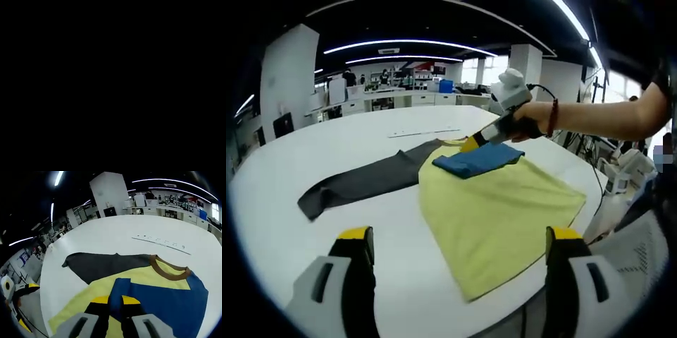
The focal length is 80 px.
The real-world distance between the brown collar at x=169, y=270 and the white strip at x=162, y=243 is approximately 0.15m.
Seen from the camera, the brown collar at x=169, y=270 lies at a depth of 0.16m.
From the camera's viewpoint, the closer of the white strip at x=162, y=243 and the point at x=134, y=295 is the point at x=134, y=295.
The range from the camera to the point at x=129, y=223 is 0.59m.
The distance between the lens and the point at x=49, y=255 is 0.62m.
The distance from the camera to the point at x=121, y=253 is 0.29m.
